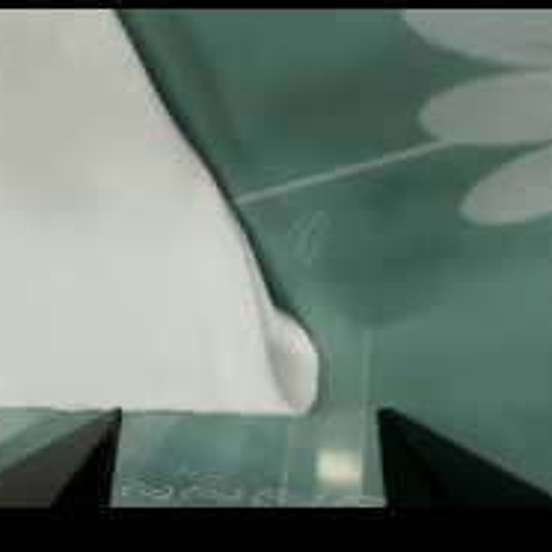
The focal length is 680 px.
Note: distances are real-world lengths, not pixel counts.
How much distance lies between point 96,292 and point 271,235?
0.266 ft

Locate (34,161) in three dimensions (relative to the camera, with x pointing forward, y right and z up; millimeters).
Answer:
(218, -78, 37)

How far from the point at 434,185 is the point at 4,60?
0.425 feet

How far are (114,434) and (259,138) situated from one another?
88 mm

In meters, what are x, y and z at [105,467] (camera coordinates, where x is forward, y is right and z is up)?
(0.173, -0.044, -0.050)

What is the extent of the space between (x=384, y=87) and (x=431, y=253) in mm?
47

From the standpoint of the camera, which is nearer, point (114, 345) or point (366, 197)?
point (366, 197)

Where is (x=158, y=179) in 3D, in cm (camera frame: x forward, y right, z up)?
(20.3, -3.5, 2.9)

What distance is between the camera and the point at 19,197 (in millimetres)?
231

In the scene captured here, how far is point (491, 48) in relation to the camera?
14.7cm

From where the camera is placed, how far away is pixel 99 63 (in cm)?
18.7

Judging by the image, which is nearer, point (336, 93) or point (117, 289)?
point (336, 93)

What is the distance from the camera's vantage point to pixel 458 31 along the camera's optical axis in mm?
148

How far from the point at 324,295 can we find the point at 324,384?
39mm

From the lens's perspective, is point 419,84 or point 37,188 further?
point 37,188

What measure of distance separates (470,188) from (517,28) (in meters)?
0.04

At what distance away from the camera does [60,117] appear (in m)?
0.20

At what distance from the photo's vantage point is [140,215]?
8.43 inches

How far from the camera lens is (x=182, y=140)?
192 mm

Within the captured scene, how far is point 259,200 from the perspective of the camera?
0.19 m

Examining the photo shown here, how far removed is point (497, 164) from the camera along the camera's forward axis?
16.2 cm
